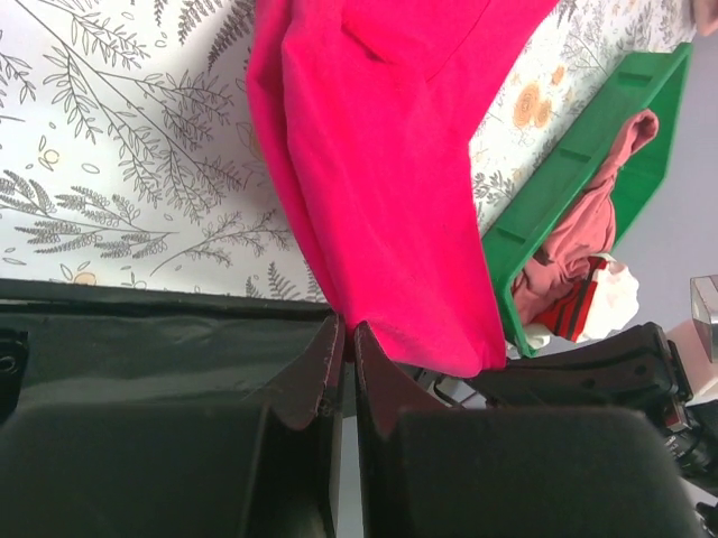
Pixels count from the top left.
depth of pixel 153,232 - 24.6 cm
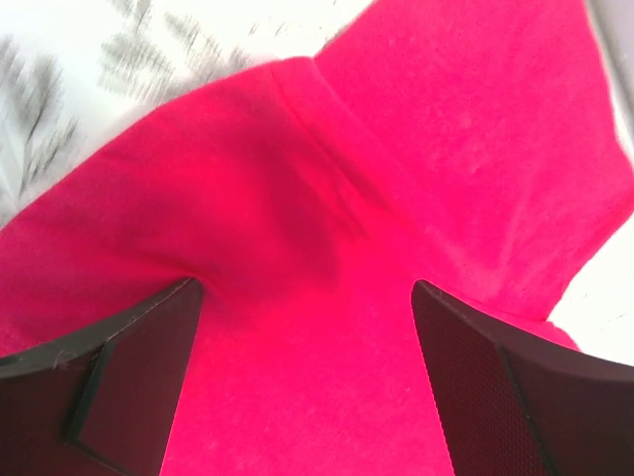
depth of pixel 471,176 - 19.0 cm
